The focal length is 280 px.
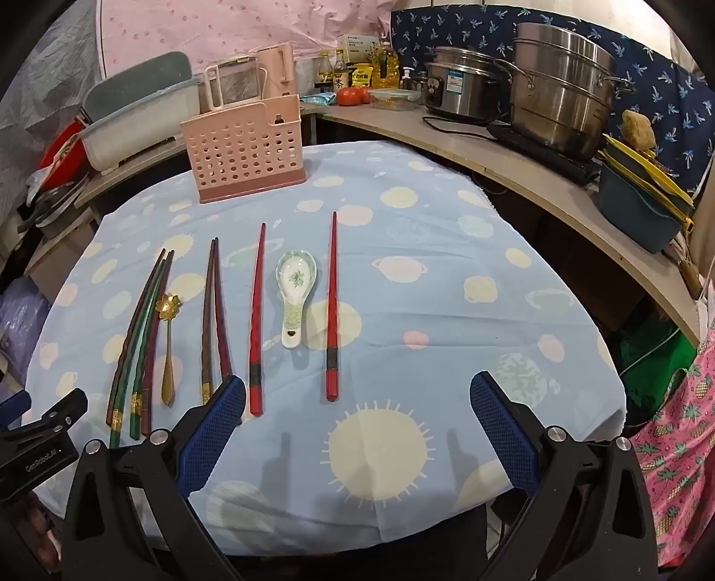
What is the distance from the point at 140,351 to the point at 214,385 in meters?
0.095

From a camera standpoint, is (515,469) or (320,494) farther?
(320,494)

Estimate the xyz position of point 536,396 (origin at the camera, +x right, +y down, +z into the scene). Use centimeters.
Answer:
(13.6, 7.4, 17.3)

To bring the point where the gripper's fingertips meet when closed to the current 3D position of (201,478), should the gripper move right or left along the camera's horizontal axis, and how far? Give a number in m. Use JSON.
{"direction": "left", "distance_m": 0.049}

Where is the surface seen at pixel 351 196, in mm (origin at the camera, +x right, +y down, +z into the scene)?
(-12, -147, 372)

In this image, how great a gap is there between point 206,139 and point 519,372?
48.0 centimetres

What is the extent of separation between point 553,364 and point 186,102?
97.2 centimetres

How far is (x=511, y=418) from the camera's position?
75mm

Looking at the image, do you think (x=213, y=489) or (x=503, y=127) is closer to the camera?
(x=213, y=489)

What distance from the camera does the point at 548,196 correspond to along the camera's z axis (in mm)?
359

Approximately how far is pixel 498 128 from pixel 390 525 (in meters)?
0.760

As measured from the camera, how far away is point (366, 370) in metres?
0.192

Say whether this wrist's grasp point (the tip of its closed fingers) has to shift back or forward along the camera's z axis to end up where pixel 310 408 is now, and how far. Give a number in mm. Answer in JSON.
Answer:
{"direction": "forward", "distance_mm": 43}

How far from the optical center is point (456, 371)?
19.1 cm

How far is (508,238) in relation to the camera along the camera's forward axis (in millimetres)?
313

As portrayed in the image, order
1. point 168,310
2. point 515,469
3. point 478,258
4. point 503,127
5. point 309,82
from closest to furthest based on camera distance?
point 515,469, point 168,310, point 478,258, point 503,127, point 309,82

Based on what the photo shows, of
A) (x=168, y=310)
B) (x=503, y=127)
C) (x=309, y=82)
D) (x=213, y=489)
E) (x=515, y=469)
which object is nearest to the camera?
(x=515, y=469)

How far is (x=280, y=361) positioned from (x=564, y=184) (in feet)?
1.977

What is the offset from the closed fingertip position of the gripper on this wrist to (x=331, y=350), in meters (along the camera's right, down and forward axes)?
(-0.022, 0.000, 0.072)

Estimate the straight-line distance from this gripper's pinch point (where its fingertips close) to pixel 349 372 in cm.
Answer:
6.4

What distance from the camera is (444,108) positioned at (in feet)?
2.266

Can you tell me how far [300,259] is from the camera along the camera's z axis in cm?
25.9

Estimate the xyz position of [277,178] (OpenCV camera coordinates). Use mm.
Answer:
(-131, -195, 399)

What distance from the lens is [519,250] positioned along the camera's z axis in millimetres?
297

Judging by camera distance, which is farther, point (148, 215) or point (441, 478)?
point (148, 215)

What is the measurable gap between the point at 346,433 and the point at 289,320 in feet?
0.295

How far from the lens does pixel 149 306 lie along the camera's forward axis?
0.767 feet
